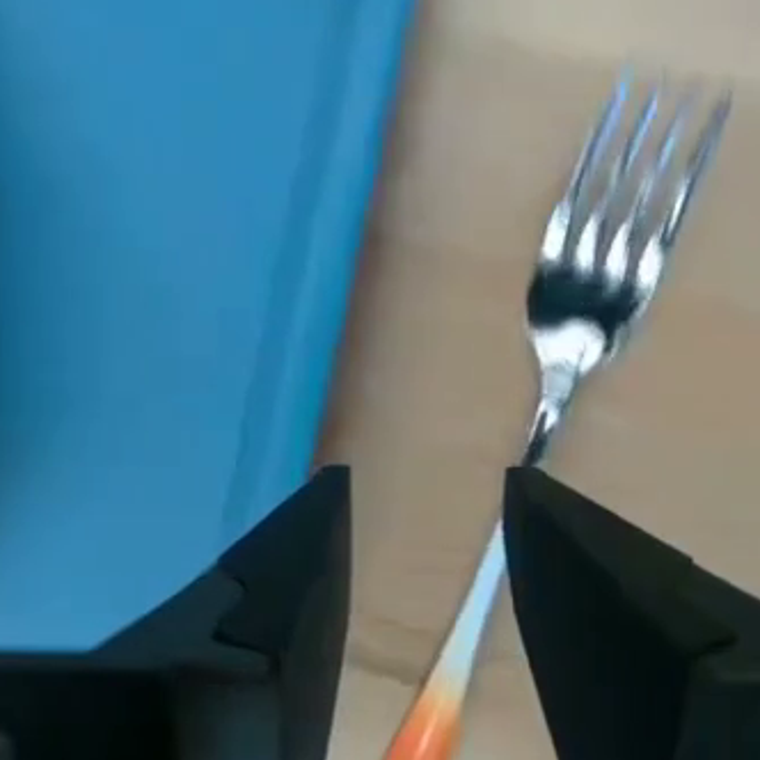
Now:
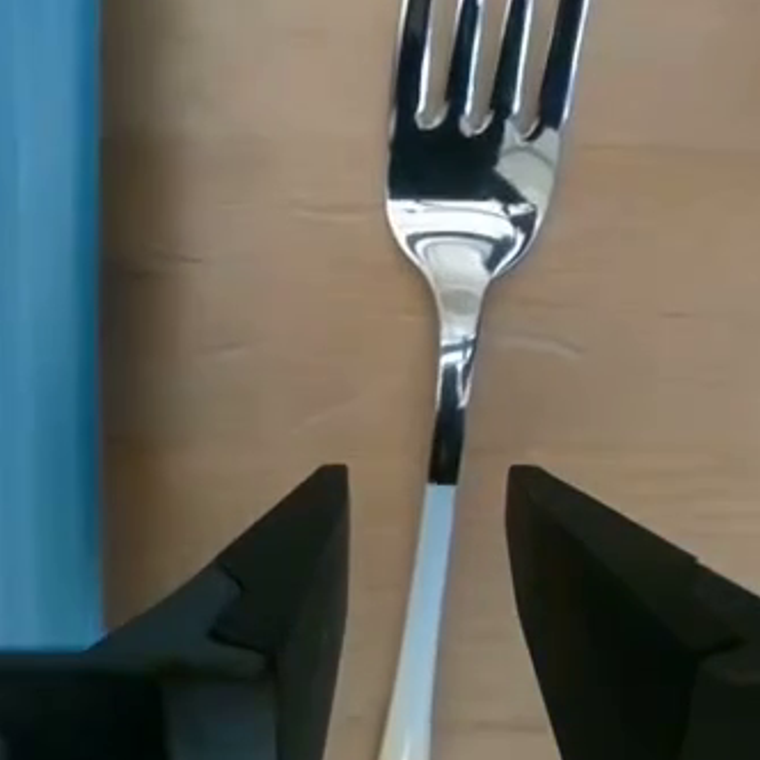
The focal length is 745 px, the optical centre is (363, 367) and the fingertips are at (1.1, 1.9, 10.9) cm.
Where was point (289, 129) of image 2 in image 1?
[470, 242]
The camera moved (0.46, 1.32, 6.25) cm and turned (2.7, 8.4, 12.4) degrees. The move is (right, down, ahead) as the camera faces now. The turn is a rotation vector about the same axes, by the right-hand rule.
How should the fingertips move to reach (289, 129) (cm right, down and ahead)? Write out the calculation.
Same point in image 1: (470, 242)
Lens distortion: small
Corrected for the turn = (470, 242) rotated by (-2.7, -8.4, -12.4) degrees = (335, 270)
Disparity in y = 270 - 129 = 141 px
Pixels from centre = 270 - 367 = -97 px
Depth = (focal length · move down - pixels from centre · move ahead) / disparity = (745 · 1.32 - (-97) · 6.25) / 141 = (983.4 - (-606.25)) / 141 = 1589.65 / 141 = 11.3 cm
Right of the camera = (x - centre x) · depth / focal length = (289 - 363) · 11.3 / 745 = -1.1 cm
Down from the camera = (y - centre y) · depth / focal length = (129 - 367) · 11.3 / 745 = -3.6 cm
From the fingertips = (right, down, depth) - fingertips = (-1.1, -3.6, 11.3) - (1.1, 1.9, 10.9) = (-2.2, -5.5, 0.4) cm
Would the fingertips close on that exact spot? no
